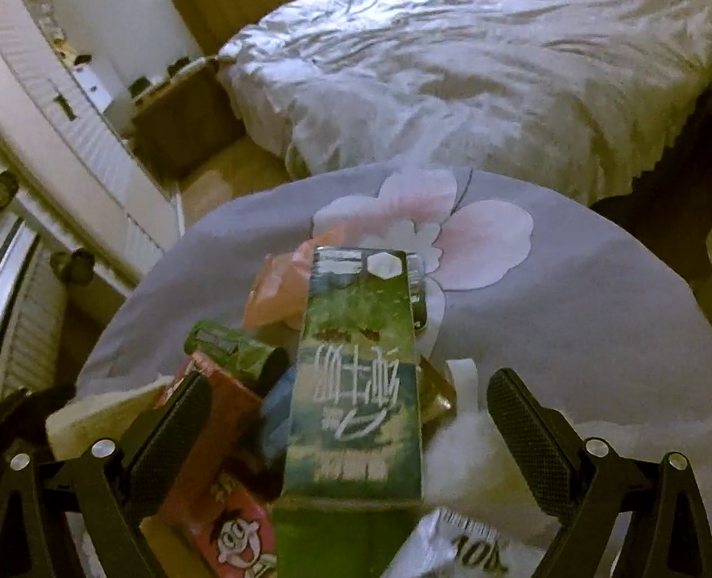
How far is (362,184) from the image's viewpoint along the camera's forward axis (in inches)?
11.17

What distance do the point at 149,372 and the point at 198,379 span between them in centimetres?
21.2

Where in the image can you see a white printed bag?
(459, 567)

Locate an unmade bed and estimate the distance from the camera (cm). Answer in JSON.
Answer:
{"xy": [482, 62], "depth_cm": 45.8}

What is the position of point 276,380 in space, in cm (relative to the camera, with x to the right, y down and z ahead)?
(-4.8, 5.6, 20.1)

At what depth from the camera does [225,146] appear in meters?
1.766

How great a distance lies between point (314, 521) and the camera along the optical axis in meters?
0.123

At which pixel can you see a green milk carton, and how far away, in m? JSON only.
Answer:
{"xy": [356, 385], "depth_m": 0.132}

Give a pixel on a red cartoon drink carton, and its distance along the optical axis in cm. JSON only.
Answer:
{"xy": [227, 511], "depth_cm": 14.5}

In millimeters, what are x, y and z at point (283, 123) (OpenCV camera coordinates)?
(-189, -438, 820)

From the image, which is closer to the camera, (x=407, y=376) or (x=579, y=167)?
(x=407, y=376)

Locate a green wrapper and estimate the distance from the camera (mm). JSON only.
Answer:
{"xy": [231, 351], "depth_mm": 214}

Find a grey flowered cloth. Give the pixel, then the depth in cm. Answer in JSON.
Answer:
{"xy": [591, 301], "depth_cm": 16.0}

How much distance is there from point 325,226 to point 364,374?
0.162 m

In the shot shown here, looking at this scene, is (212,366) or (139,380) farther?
(139,380)

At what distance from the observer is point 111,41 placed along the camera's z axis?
1.228 m

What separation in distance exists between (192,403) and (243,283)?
0.189 metres

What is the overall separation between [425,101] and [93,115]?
134.0cm

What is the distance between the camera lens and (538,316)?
0.170 meters

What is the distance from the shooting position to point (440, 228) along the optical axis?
0.234 m

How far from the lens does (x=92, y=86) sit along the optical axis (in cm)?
126.3

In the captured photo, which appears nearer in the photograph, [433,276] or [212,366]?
[212,366]

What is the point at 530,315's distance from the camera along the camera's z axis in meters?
0.172
